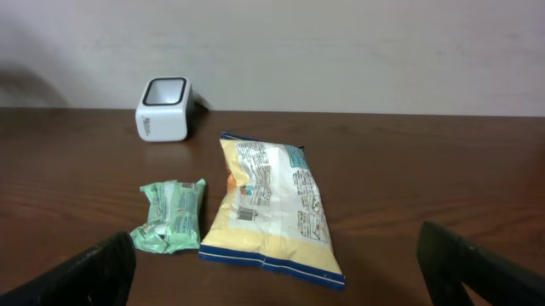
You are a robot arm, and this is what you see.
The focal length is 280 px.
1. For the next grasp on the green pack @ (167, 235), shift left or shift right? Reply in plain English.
Going by the photo, left.
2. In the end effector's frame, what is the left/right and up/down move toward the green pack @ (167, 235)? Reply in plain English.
Move the gripper 0.104 m to the left and 0.120 m down.
